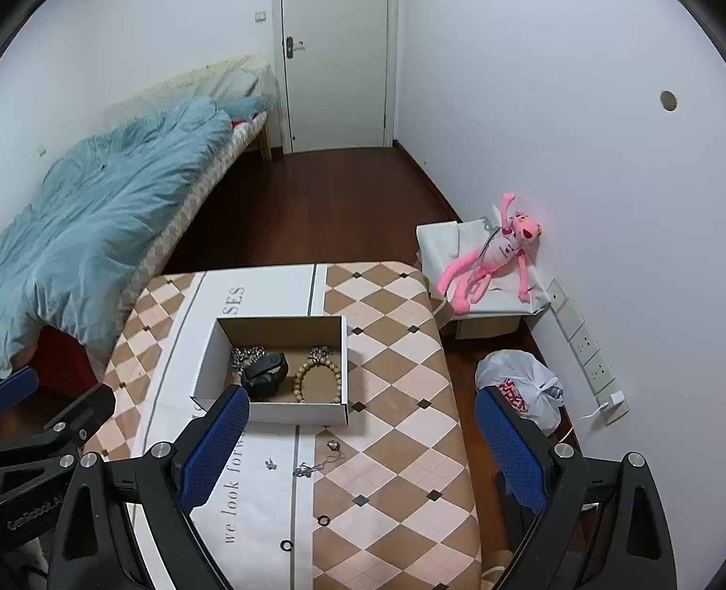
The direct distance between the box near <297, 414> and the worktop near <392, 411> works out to 121 millimetres.
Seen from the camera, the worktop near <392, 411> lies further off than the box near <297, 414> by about 46 millimetres.
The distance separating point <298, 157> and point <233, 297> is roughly 2059 millimetres.
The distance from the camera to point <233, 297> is 483 millimetres.
